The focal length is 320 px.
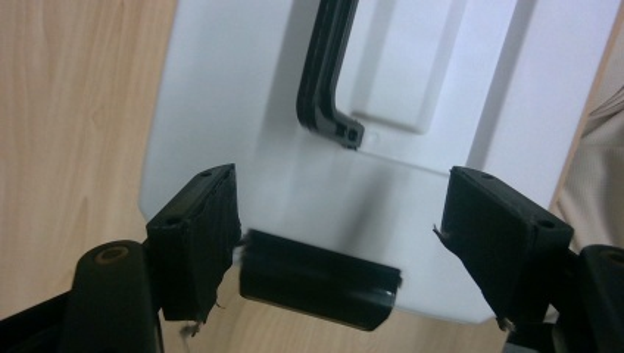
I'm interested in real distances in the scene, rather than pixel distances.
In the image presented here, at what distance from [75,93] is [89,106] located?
16 millimetres

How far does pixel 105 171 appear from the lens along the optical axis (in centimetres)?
28.9

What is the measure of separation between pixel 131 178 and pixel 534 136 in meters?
0.304

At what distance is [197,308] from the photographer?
0.074m

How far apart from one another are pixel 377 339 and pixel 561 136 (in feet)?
0.739

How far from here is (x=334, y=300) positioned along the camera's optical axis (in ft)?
0.438

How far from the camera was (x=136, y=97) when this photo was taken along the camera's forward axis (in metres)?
0.282

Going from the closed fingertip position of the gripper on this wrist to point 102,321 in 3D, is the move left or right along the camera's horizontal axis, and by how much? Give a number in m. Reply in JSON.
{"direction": "left", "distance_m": 0.043}

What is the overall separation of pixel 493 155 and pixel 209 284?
141 mm

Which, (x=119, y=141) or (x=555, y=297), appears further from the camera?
(x=119, y=141)

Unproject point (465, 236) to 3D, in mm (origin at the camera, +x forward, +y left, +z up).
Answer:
(92, -44, -17)

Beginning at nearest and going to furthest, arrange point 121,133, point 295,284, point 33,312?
point 33,312, point 295,284, point 121,133

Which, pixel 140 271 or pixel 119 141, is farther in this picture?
pixel 119 141

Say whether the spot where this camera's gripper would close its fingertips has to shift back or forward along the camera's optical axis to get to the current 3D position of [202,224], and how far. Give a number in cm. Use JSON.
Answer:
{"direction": "back", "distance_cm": 3.8}

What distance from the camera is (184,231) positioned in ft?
0.223

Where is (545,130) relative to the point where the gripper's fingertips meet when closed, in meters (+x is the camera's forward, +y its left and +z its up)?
(0.040, -0.103, 0.030)

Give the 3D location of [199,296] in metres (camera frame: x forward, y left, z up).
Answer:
(0.073, 0.026, -0.028)

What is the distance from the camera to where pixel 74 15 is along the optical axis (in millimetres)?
277

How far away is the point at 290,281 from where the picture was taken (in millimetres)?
134

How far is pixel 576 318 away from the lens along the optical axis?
0.208 feet

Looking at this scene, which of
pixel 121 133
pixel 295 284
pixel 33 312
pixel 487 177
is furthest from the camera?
pixel 121 133

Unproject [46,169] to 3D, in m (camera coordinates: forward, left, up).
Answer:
(0.291, 0.244, 0.006)

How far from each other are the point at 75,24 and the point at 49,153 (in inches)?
4.65

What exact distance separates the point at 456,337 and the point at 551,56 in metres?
0.246

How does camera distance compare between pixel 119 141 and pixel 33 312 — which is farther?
pixel 119 141

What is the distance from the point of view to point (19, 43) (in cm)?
28.1

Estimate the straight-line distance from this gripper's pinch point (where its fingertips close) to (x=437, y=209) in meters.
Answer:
0.062
